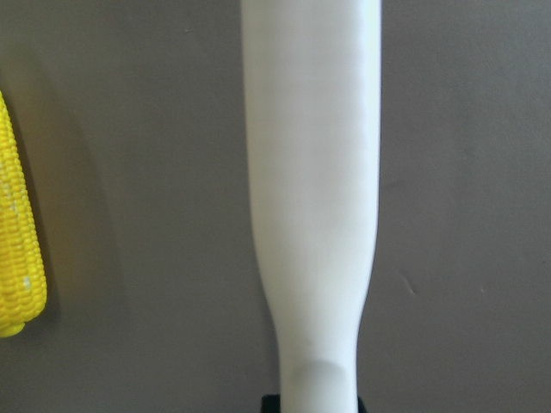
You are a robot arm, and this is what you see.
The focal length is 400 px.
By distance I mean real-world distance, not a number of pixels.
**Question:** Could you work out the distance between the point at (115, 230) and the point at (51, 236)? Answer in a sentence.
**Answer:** I'd say 1.8 inches.

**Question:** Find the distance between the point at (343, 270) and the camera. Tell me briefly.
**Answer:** Roughly 4.3 inches.

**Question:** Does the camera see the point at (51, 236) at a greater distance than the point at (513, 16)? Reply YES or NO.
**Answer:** YES

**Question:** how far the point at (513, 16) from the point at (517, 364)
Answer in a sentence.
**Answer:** My estimate is 8.7 inches.

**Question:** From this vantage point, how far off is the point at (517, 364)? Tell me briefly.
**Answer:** Approximately 10.5 inches.

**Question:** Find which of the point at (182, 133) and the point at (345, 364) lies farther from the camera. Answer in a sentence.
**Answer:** The more distant is the point at (182, 133).

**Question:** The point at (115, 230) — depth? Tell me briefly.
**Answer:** About 10.6 inches.

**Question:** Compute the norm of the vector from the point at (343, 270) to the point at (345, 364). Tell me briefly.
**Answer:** Around 1.1 inches, point to point.

